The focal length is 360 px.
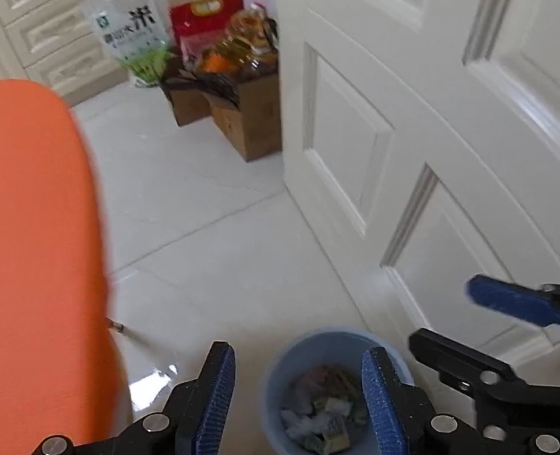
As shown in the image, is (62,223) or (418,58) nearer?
(62,223)

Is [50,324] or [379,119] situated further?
[379,119]

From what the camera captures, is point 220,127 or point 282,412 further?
point 220,127

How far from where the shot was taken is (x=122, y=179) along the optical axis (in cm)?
116.0

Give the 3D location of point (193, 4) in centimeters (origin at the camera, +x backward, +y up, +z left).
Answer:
(-100.1, 71.3, 27.7)

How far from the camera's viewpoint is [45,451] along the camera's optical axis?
0.193 ft

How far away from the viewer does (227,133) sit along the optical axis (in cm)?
112.5

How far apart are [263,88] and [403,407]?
3.176 ft

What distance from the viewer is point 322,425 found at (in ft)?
2.179

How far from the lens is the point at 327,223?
0.715m

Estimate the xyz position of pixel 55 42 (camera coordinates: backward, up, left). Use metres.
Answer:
(-1.176, 0.778, 0.920)

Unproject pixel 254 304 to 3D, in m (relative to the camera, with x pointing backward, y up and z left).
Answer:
(-0.906, -0.189, 0.064)

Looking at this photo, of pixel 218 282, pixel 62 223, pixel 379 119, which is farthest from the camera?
pixel 218 282

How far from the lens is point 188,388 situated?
0.088m

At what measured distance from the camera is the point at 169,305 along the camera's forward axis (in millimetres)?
913

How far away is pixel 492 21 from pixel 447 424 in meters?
0.244

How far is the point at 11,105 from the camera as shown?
10.29 inches

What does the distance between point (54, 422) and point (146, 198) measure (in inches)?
41.41

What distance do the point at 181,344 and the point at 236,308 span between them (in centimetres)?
16.5

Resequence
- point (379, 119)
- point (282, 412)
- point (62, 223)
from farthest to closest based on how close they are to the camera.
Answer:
point (282, 412), point (379, 119), point (62, 223)

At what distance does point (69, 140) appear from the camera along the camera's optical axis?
21.9cm

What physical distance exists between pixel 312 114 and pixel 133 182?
78.6 centimetres

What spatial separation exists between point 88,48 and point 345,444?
1639 millimetres
